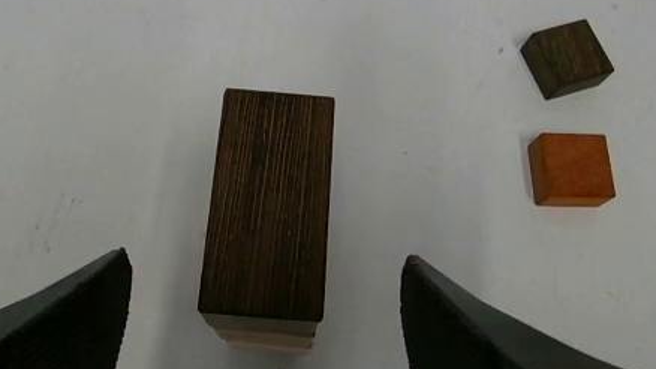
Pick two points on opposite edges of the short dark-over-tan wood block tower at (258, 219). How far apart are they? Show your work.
True size ≈ 2.9 cm
Endpoints: (208, 215), (327, 225)
Size in pixels = √((327 − 208)² + (225 − 215)²) = 119 px
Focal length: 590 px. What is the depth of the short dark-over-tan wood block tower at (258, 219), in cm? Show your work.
Distance = focal length × true size ÷ size in pixels = 590 × 2.9 ÷ 119 = 14.4 cm
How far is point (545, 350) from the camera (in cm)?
8.8
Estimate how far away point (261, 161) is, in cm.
15.0
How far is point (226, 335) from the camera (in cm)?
18.5
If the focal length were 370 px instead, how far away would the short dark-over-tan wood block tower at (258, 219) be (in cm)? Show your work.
Distance = focal length × true size ÷ size in pixels = 370 × 2.9 ÷ 119 = 9.0 cm
